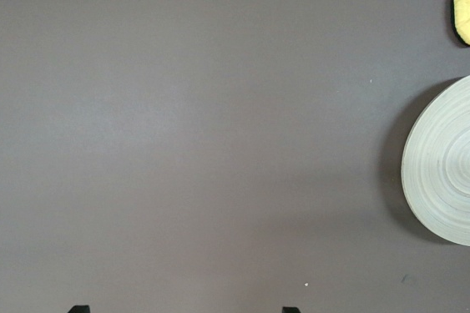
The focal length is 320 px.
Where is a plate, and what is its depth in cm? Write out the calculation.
Pixel: (442, 163)
Edge pixels: (435, 97), (435, 234)
Size in the image = 234 − 97 = 137 px
Actual size ≈ 23.4 cm
Depth = focal length × actual size ÷ size in the image = 320 × 23.4 ÷ 137 = 54.7 cm
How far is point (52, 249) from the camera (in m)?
0.660
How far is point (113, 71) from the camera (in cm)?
58.6
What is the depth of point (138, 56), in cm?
57.9
